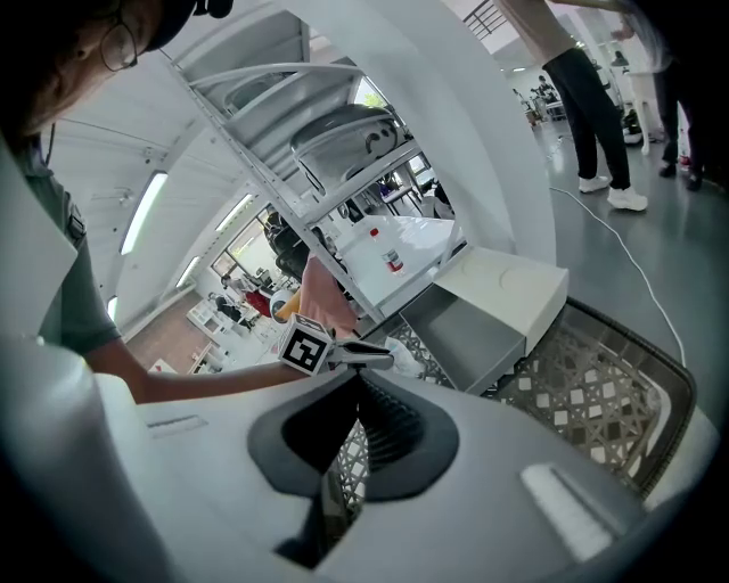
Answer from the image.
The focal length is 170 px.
Operator: Straight-line distance, point (498, 388) to point (498, 362)? Give it in centimeters.
Robot: 7.4 cm
Operator: Need depth of point (469, 174) from the camera. Give it in centimeters.
Robot: 33.4 cm
Operator: What distance is point (457, 161) from the camera at? Give it in centimeters.
Robot: 33.4 cm
